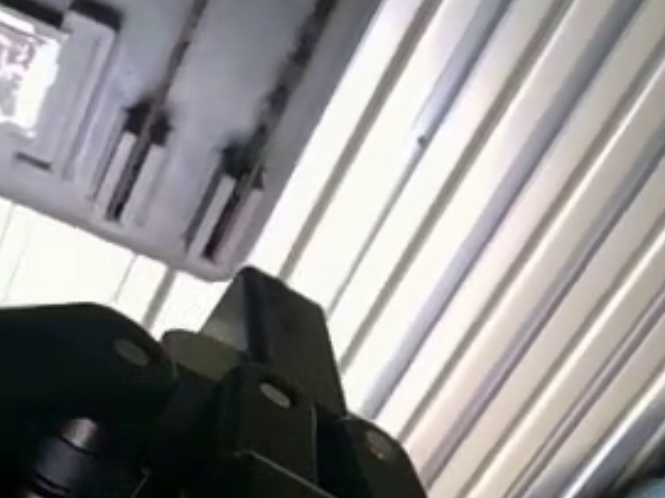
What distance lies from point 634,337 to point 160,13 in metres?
0.224

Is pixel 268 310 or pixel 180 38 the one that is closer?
pixel 268 310

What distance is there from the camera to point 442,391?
0.403 m

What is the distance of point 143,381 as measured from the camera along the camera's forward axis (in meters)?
0.105

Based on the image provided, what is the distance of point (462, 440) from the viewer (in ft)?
1.355

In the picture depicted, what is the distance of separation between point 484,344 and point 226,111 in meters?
0.141

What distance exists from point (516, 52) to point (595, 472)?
0.188 m

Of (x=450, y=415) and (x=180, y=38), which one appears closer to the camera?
(x=180, y=38)

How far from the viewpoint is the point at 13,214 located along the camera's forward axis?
0.353m

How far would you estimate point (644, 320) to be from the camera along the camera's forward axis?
0.400m

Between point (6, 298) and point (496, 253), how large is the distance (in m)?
0.190

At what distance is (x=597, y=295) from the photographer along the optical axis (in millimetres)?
391

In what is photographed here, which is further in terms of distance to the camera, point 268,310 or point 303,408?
point 268,310

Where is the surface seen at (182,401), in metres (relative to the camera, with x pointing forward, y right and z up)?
(0.114, -0.018, -0.018)

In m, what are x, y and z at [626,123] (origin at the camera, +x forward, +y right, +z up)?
(0.364, 0.104, 0.043)

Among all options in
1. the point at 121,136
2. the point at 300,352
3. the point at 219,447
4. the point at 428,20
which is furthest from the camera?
the point at 428,20

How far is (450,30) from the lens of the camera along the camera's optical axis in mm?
344

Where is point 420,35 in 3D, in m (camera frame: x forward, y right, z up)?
(0.344, 0.029, 0.072)

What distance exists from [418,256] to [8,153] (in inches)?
6.12

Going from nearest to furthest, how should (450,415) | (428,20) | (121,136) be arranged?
(121,136), (428,20), (450,415)

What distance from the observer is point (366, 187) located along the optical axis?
364mm

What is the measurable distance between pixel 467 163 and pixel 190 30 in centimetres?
11.1

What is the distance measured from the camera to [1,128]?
12.88 inches
